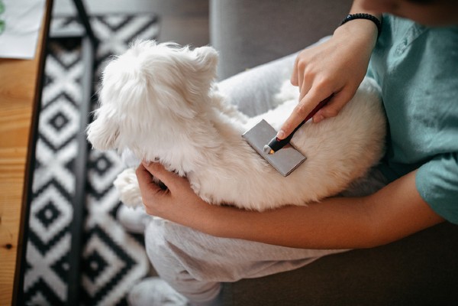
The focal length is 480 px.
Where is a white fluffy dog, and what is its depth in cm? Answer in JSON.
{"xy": [214, 128], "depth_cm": 66.5}
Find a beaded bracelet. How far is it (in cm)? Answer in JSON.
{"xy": [364, 17], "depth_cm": 66.2}
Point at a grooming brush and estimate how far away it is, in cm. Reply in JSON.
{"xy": [278, 145], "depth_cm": 63.7}
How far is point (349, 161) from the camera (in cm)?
63.9
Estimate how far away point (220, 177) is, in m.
0.645
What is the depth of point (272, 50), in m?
0.866
